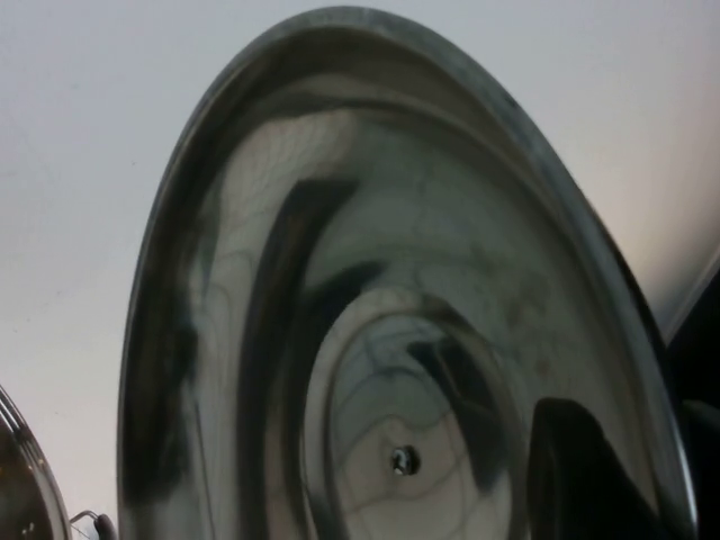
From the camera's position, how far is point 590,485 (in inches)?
3.28

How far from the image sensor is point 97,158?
54.0 cm

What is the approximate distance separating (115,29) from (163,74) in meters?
0.047

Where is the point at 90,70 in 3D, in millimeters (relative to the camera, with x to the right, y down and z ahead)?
(-189, -149, 489)

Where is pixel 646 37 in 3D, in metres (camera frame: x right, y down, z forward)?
(0.215, -0.179, 0.508)

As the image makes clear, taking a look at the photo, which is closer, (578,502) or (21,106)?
(578,502)

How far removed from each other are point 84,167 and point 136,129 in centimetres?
5.2

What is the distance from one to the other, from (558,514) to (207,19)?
1.585ft

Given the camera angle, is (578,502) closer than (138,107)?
Yes

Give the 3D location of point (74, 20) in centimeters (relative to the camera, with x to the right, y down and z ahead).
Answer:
(-18.8, -17.3, 45.9)

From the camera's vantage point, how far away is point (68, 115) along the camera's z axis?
0.507 meters

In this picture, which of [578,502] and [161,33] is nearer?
[578,502]

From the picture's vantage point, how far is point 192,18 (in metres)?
0.489

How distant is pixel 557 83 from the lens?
51.5 centimetres

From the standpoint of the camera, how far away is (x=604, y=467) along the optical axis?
0.087 meters

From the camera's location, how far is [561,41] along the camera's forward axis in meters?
0.501

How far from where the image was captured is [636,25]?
1.652 ft

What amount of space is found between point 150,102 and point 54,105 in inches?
2.64

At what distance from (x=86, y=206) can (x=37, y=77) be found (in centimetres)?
11.9

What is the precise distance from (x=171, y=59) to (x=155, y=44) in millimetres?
15

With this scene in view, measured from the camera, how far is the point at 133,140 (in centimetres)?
53.9
